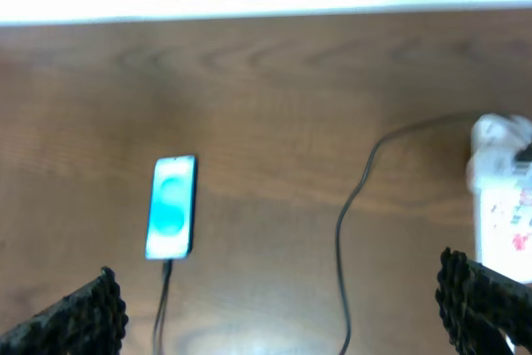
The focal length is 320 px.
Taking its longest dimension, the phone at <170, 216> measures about 0.161 m.
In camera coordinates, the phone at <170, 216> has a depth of 0.496 m.
